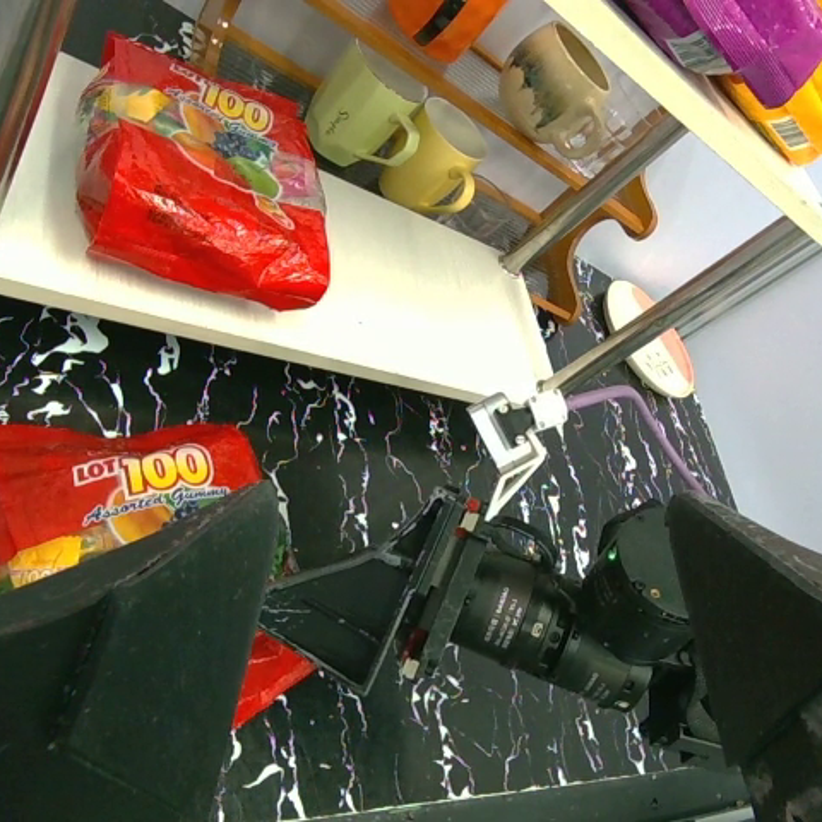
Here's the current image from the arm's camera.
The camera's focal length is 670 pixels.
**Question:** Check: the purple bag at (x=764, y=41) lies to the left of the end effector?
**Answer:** no

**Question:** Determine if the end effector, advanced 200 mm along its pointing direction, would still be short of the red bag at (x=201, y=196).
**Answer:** yes

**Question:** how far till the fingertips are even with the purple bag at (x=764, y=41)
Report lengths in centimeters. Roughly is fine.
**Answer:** 26 cm

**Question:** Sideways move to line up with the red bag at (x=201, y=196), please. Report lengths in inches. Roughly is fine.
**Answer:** left by 6 in

